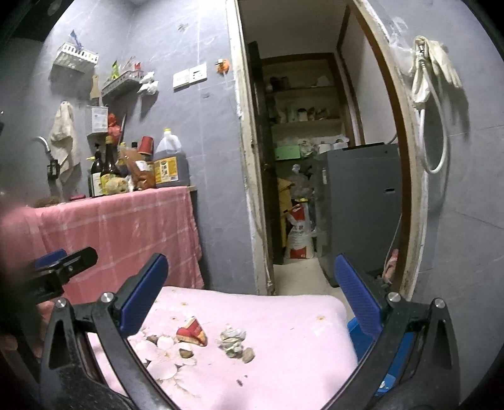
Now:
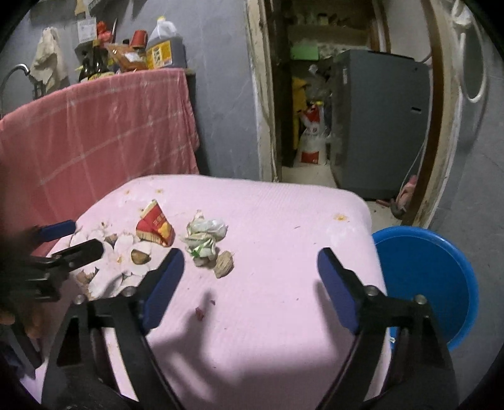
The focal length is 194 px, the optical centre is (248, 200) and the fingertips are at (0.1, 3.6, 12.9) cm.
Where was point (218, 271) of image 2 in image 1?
[245, 359]
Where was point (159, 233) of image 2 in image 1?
[198, 338]
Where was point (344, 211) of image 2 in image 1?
[323, 312]
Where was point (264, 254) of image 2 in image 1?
[273, 346]
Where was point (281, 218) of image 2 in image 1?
[281, 323]
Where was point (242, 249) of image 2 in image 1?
[258, 345]
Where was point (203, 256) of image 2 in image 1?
[235, 352]
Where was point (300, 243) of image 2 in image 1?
[295, 338]
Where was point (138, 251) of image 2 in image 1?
[184, 350]
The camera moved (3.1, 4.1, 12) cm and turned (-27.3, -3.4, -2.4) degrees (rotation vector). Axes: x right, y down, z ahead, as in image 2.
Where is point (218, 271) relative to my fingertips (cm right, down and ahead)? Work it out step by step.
Match in image 1: (245, 359)
Lens distortion: noticeable, but triangulation still works here
Corrected for the turn = (245, 359) rotated by (27.3, 3.4, 2.4) degrees = (253, 241)
Shift in x = 253 - 218 = 35 px
Pixels from centre = 253 - 248 = 5 px
Depth = (focal length · move right - pixels from centre · move ahead) / shift = (194 · 3.1 - 5 · 12) / 35 = (601.4 - 60) / 35 = 541.4 / 35 = 15.5 cm
Right of the camera ≈ -2.6 cm
Down from the camera ≈ 6.0 cm
Offset = (right, down, depth) - fingertips = (-2.6, 6.0, 15.5) - (0.1, 3.6, 12.9) = (-2.7, 2.4, 2.6) cm
Would the fingertips close on that exact spot? no
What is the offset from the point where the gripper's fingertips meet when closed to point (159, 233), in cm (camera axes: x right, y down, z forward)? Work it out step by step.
Match in image 1: (198, 338)
Lens distortion: too large to triangulate
Depth ≈ 19.4 cm
Right of the camera ≈ -9.7 cm
Down from the camera ≈ 3.6 cm
Offset = (right, down, depth) - fingertips = (-9.7, 3.6, 19.4) - (0.1, 3.6, 12.9) = (-9.8, 0.0, 6.5) cm
Would the fingertips close on that exact spot? no
